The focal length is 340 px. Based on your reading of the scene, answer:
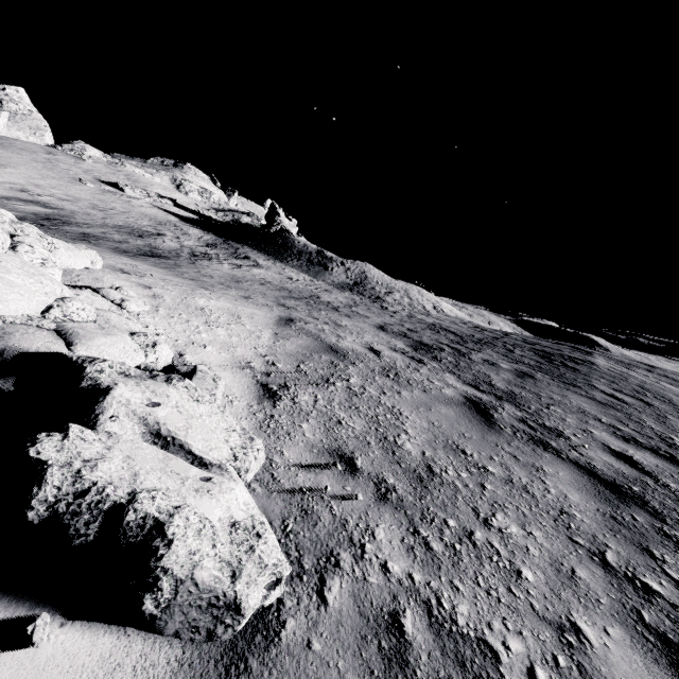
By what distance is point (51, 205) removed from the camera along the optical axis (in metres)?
19.6

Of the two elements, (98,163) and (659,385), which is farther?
(98,163)

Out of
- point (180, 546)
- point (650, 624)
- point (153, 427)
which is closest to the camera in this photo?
point (180, 546)

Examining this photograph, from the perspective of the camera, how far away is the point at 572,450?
4414mm

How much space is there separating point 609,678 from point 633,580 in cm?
102

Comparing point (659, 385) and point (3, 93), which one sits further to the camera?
point (3, 93)

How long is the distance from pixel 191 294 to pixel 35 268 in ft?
10.8

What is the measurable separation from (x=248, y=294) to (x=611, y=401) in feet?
30.7

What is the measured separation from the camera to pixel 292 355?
5227 millimetres

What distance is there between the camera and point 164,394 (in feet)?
7.17

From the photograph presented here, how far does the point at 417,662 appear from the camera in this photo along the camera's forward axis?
1.63 meters

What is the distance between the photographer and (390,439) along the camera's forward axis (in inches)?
140

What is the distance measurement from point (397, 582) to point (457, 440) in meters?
2.16

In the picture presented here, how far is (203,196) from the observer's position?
47094 millimetres

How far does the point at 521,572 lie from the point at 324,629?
146 centimetres

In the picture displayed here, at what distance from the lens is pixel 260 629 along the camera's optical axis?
1.60m

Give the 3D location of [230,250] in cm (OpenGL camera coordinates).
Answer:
(-838, 683, -2617)

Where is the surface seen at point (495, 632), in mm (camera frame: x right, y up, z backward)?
(857, -1606, -1858)

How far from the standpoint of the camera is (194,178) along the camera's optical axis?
49719mm

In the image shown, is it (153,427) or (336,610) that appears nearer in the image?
(336,610)

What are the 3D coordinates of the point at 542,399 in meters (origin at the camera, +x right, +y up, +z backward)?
(3.85, -1.14, -6.44)

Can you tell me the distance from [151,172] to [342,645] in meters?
55.3

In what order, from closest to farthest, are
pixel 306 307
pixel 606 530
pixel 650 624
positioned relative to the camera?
pixel 650 624 < pixel 606 530 < pixel 306 307
